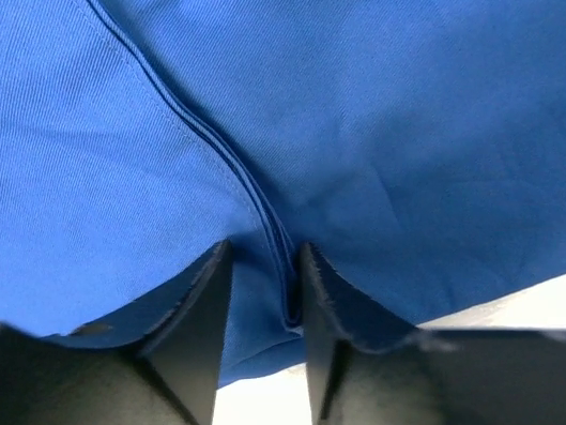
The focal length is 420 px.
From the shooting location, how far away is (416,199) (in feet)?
0.437

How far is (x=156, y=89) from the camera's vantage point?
117 millimetres

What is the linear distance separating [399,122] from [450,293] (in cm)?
6.2

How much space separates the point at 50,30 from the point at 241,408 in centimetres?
15.8

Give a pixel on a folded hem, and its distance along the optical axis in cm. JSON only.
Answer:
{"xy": [208, 138], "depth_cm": 12.5}

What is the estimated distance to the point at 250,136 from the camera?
0.413 feet

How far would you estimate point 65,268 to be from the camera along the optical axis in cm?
15.1

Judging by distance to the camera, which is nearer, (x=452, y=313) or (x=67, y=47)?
(x=67, y=47)

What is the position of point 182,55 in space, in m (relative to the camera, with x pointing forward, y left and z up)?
(0.118, 0.029, 0.045)

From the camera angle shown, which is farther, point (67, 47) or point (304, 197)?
point (304, 197)

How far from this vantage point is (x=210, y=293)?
0.103 m

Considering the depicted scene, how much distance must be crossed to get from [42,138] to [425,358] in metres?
0.132

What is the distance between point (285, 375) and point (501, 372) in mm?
152

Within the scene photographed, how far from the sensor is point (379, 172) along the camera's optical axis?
5.12 inches

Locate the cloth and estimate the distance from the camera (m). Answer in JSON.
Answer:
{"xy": [400, 91], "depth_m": 0.119}

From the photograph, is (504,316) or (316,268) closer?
(316,268)

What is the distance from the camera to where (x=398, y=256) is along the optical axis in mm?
140

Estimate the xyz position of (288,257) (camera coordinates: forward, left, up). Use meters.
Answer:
(0.142, -0.002, -0.015)

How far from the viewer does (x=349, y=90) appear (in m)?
0.120
